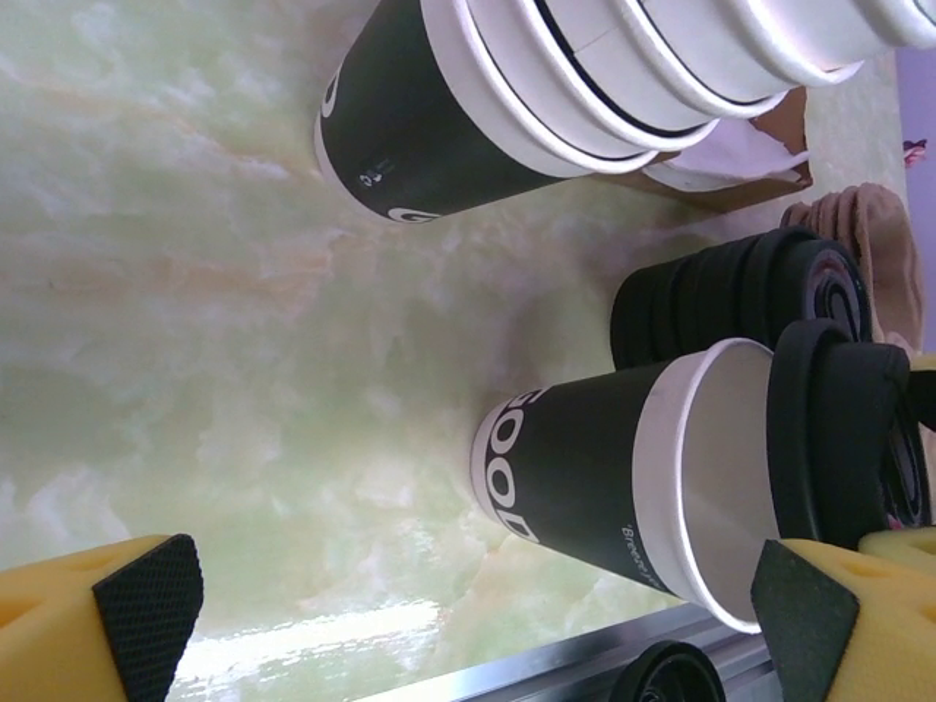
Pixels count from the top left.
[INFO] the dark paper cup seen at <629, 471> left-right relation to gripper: Right.
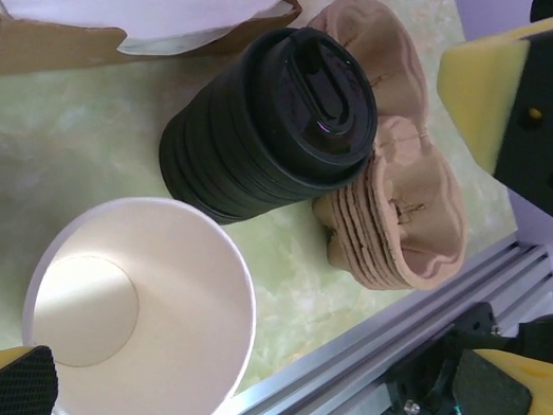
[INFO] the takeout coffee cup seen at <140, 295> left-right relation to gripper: Left.
